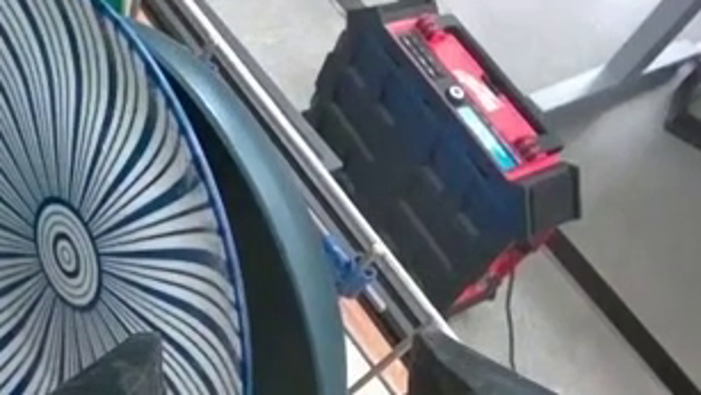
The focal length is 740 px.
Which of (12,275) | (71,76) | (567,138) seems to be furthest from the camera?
(567,138)

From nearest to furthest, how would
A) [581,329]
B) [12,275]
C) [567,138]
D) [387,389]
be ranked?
[12,275]
[387,389]
[581,329]
[567,138]

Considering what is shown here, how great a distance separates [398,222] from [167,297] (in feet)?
4.042

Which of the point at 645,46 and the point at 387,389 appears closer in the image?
the point at 387,389

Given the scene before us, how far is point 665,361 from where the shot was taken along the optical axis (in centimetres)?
165.8

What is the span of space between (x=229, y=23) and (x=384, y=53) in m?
0.585

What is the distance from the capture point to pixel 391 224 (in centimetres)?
147.5

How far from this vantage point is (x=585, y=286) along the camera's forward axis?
5.615ft

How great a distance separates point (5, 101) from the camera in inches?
10.28

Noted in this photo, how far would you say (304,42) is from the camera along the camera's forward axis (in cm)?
186.3

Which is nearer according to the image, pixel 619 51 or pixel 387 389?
pixel 387 389

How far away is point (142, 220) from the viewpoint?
23.0 cm

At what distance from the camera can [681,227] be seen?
1931mm

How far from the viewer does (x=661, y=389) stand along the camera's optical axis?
1.611m

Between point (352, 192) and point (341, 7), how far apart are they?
66.4cm

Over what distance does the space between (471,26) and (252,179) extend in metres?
2.024

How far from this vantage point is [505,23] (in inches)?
86.24

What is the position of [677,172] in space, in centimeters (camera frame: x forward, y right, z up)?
(205.5, 82.6, 6.1)

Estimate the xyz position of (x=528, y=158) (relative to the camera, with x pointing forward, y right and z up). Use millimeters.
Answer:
(1277, 284, 62)

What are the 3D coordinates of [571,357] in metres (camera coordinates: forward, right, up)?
(1.581, 0.443, -0.328)

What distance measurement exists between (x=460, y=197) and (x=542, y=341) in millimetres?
438

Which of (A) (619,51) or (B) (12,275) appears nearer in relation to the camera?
(B) (12,275)

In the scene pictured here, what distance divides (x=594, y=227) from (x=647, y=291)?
0.182 m
